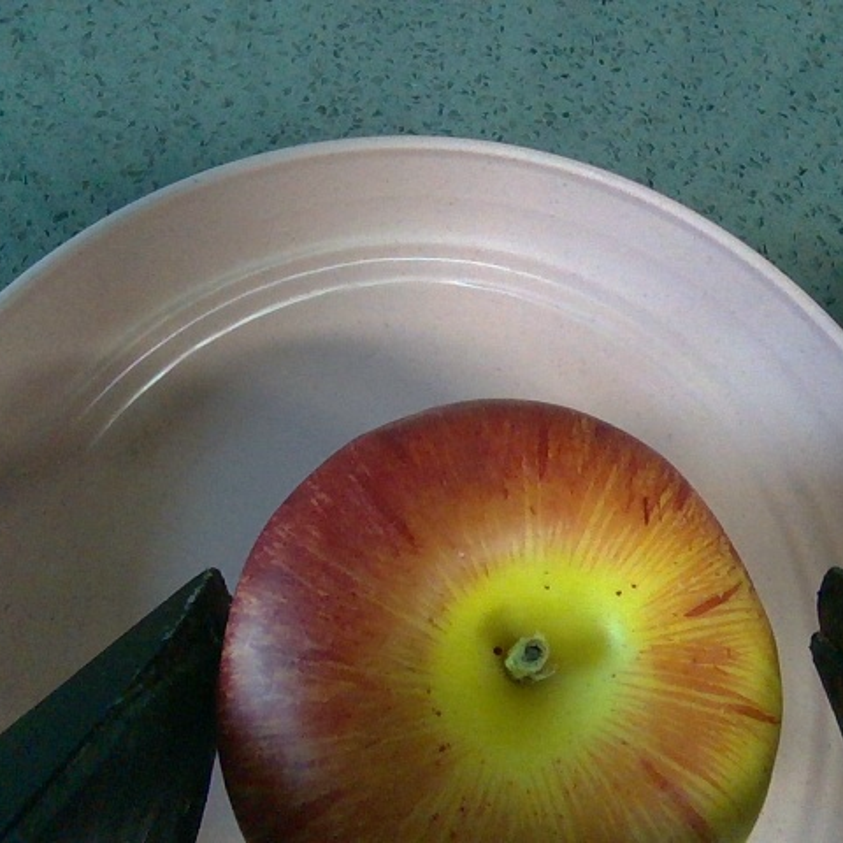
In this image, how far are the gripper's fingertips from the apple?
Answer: around 24 mm
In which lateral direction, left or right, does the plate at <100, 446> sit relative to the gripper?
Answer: left
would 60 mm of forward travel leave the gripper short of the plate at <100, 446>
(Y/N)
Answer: N
